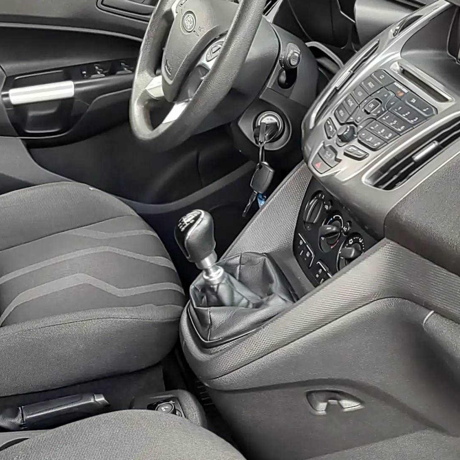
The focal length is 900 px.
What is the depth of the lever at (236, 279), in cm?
111.4
